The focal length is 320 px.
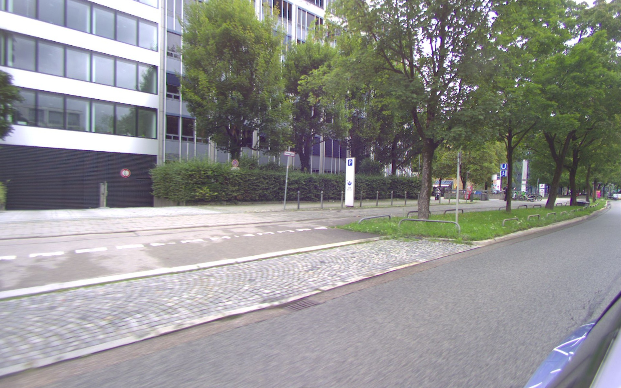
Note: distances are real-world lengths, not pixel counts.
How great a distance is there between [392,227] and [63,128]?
26706 millimetres

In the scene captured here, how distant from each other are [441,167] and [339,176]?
39.5 meters

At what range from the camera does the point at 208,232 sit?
28.7 ft

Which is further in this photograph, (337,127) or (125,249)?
(337,127)

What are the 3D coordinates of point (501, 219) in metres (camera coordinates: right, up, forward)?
(8.49, -1.21, 13.96)

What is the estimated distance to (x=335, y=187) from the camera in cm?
2463

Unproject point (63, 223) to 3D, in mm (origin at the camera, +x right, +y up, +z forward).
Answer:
(-6851, -901, 9060)

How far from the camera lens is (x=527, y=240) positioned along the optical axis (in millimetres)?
9824

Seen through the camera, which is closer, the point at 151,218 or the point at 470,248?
the point at 470,248

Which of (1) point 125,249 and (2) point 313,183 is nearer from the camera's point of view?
(1) point 125,249

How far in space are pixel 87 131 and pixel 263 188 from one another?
41.5 ft

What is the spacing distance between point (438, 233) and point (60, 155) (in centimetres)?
2295

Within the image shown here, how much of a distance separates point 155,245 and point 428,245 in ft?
22.2

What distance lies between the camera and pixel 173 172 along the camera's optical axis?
19.2 metres

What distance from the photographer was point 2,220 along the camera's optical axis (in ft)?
30.4

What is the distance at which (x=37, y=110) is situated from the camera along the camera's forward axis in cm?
2413

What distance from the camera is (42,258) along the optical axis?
5780 mm

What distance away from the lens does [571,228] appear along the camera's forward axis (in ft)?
43.6

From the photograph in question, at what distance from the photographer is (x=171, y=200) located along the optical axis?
69.1ft

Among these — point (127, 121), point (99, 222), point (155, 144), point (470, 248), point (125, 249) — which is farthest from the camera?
point (127, 121)

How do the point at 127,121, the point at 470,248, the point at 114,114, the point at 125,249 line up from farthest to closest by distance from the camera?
the point at 127,121, the point at 114,114, the point at 470,248, the point at 125,249

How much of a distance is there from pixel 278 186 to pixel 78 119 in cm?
1777

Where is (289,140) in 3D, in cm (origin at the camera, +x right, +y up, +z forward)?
(-130, 377, 2513)
